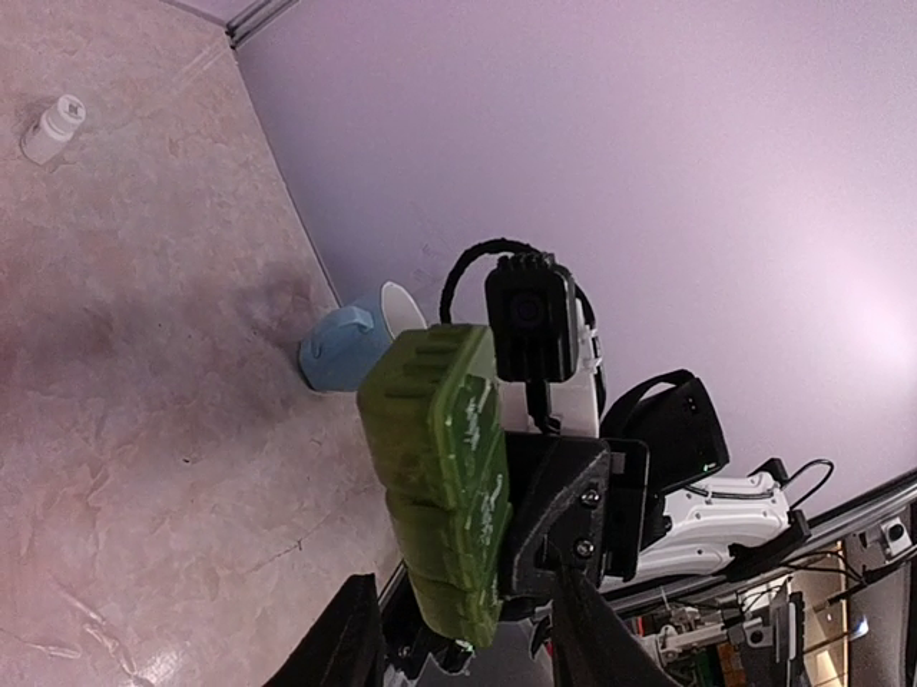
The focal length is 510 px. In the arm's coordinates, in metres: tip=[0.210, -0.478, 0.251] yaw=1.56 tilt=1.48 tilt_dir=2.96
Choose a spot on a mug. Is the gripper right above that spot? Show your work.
Mug: pixel (351, 337)
Where the gripper would land: (48, 635)
Gap right in the image ≈ 0.091 m
Gap up in the image ≈ 0.300 m
Image right, in the arm's axes = (cos(yaw), sin(yaw)) = (cos(1.56), sin(1.56)) = (0.011, 1.000)
Image up, in the arm's axes = (-sin(yaw), cos(yaw)) = (-1.000, 0.011)
Move = gap right × image right + gap up × image up = 0.091 × (0.011, 1.000) + 0.300 × (-1.000, 0.011) = (-0.299, 0.094) m
Target = tip + move = (0.210, -0.478) + (-0.299, 0.094) = (-0.089, -0.384) m
Length of the move = √((-0.299)² + 0.094²) = 0.313 m
Lined up (within 0.02 m)? 0.313 ≥ 0.02, so no
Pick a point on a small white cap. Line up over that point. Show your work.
Small white cap: pixel (68, 113)
Where the gripper would land: (48, 635)
Gap right in the image ≈ -0.192 m (measured parallel to the ground, though from here the point appears right of the landing spot)
Gap up in the image ≈ 0.240 m
Image right, in the arm's axes = (cos(yaw), sin(yaw)) = (cos(1.56), sin(1.56)) = (0.011, 1.000)
Image up, in the arm's axes = (-sin(yaw), cos(yaw)) = (-1.000, 0.011)
Move = gap right × image right + gap up × image up = -0.192 × (0.011, 1.000) + 0.240 × (-1.000, 0.011) = (-0.242, -0.189) m
Target = tip + move = (0.210, -0.478) + (-0.242, -0.189) = (-0.032, -0.667) m
Length of the move = √((-0.242)² + (-0.189)²) = 0.307 m
Lined up already (within 0.02 m)? 0.307 ≥ 0.02, so no
